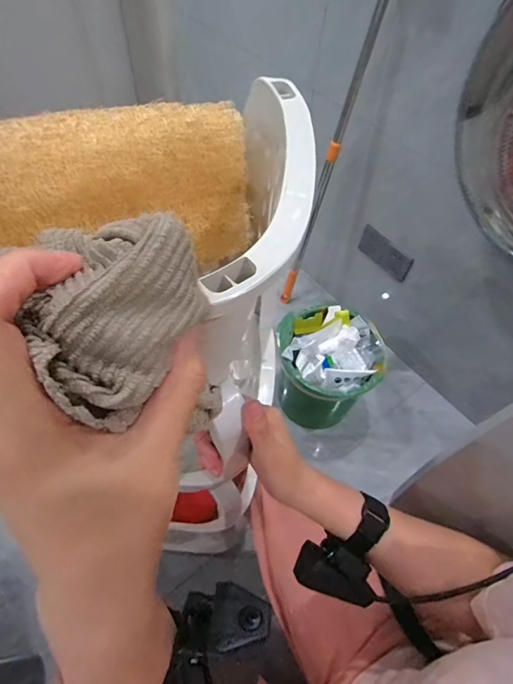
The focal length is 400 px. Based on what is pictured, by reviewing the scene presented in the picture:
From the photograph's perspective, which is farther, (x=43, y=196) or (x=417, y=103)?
(x=417, y=103)

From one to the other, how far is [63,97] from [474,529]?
169.6 centimetres

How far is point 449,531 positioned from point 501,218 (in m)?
0.562

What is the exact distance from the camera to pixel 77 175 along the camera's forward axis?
25.9cm

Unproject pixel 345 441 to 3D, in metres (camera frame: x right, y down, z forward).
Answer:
(0.256, 0.287, 1.151)

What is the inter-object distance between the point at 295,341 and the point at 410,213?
0.429 meters

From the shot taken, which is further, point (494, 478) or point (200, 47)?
point (200, 47)

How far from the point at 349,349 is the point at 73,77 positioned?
4.397 ft

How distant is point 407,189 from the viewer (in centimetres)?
97.0

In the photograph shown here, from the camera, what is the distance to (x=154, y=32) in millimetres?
1327

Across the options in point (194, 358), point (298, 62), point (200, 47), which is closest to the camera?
point (194, 358)

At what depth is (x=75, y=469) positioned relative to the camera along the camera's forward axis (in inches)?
5.17

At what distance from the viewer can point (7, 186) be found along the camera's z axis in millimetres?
257

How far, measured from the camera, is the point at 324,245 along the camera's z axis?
4.131ft

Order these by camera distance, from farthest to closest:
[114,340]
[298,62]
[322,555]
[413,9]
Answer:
[298,62] → [413,9] → [322,555] → [114,340]

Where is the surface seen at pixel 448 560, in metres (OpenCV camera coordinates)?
(0.166, 0.190, 0.347)

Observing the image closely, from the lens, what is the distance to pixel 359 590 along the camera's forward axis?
346mm

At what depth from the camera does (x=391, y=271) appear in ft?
3.769

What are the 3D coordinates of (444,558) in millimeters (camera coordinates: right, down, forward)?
(164, 189, 348)

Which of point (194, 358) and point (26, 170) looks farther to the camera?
point (26, 170)

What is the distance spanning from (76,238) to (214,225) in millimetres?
152

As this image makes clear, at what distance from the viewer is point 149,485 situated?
145mm

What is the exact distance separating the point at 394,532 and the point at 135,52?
1.735 metres
